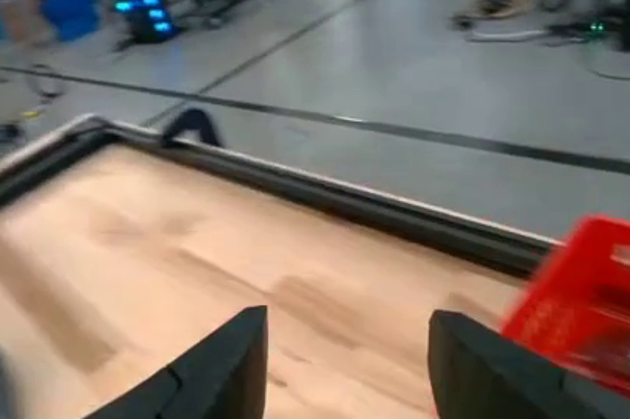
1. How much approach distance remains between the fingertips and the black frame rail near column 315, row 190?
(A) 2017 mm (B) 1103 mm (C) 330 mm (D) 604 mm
C
